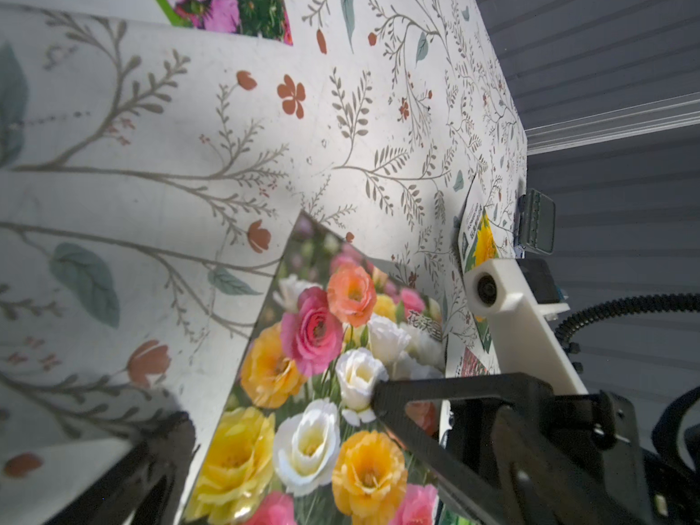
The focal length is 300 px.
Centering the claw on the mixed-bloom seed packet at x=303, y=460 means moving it 0.6 inches left and 1.7 inches down.
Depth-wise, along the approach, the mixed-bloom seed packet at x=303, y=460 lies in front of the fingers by 0.6 inches.
